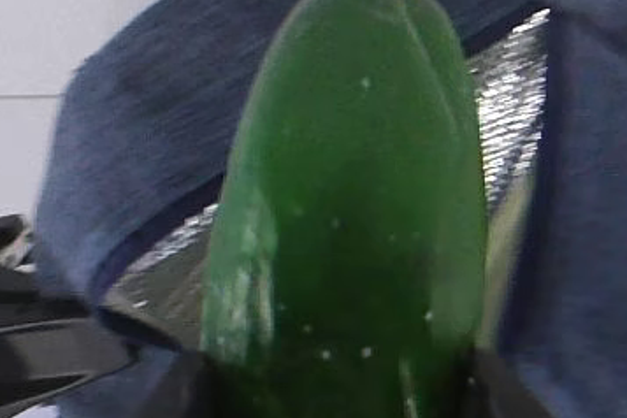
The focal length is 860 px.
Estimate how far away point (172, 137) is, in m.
0.192
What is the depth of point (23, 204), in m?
0.978
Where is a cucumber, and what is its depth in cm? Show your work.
Position in the image: (346, 246)
Edges: (202, 319), (476, 329)
Size in the image = √((476 − 202)² + (329 − 319)²) = 274 px
True size ≈ 3.5 cm
Distance from the camera = focal length × true size ÷ size in the image = 860 × 3.5 ÷ 274 = 11.0 cm
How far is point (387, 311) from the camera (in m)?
0.102
